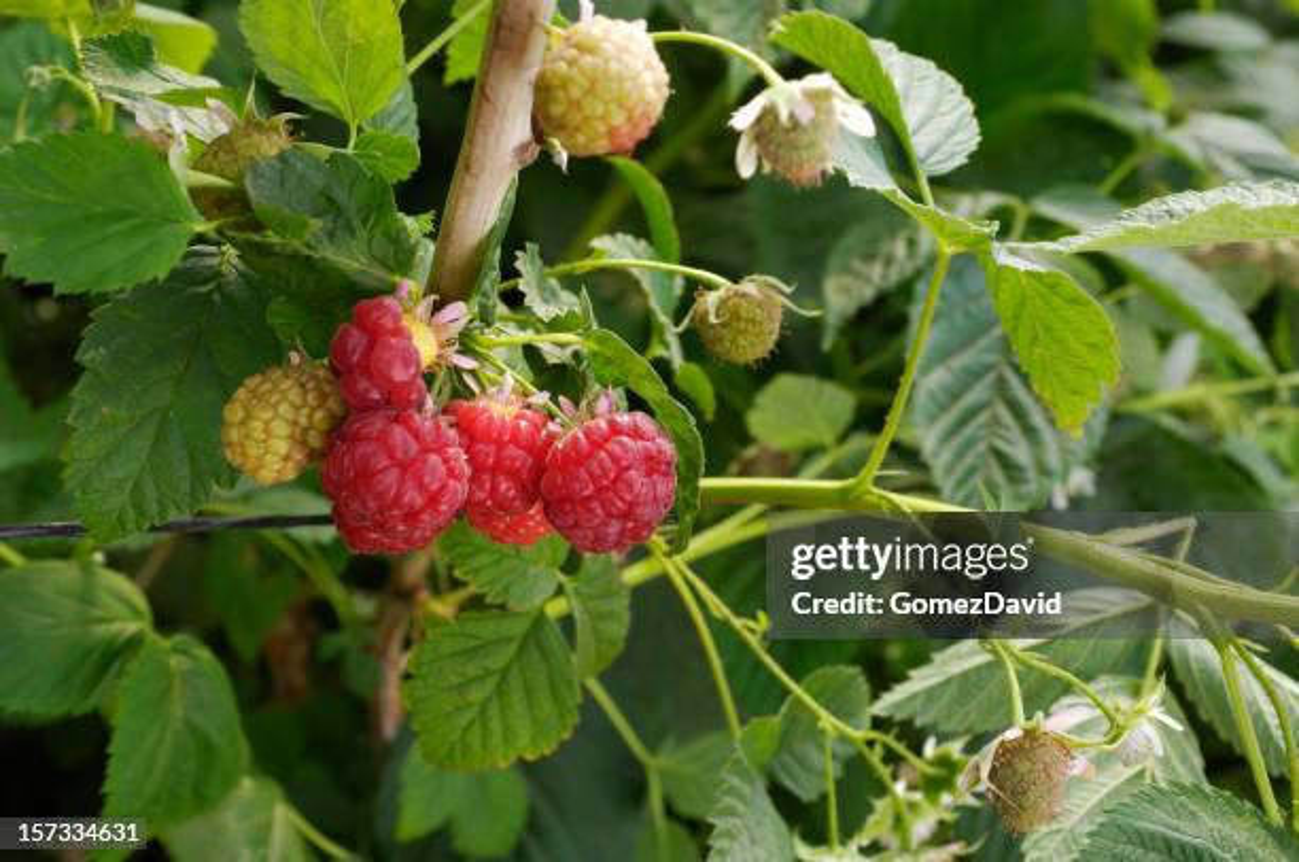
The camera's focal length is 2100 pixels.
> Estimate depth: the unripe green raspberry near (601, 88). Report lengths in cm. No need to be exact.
The unripe green raspberry near (601, 88) sits about 28 centimetres away.
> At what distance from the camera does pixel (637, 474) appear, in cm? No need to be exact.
Somewhere near 29 centimetres.
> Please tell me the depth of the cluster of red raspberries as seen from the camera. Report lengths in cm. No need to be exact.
Around 29 centimetres.
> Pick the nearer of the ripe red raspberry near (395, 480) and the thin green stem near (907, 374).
That's the ripe red raspberry.
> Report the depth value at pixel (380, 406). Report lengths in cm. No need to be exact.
Around 29 centimetres.
